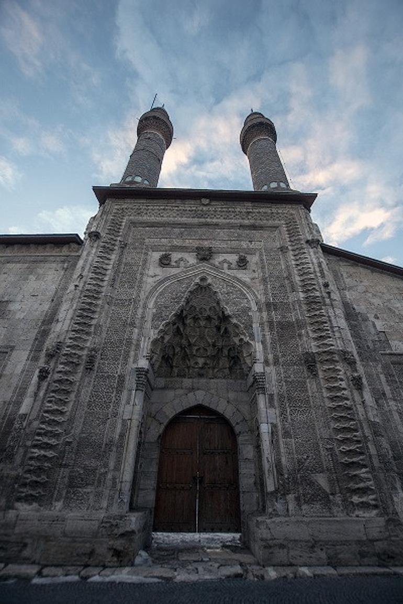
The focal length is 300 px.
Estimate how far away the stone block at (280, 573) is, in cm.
324.6
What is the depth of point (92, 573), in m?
3.225
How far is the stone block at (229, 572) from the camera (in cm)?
321.9
